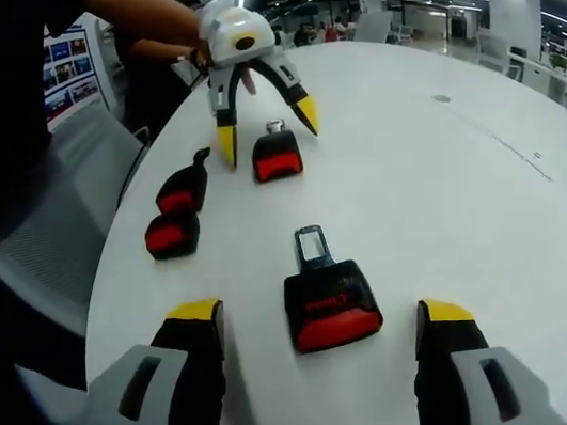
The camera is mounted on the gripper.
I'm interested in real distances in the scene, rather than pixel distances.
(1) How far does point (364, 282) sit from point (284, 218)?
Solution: They're about 10.5 cm apart.
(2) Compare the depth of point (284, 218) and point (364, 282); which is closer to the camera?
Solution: point (364, 282)
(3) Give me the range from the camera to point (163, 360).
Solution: About 5.8 cm.
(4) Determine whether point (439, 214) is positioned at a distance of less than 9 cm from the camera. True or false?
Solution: false
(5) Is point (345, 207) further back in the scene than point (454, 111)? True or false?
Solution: false
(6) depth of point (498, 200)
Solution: I'd estimate 14.8 cm.
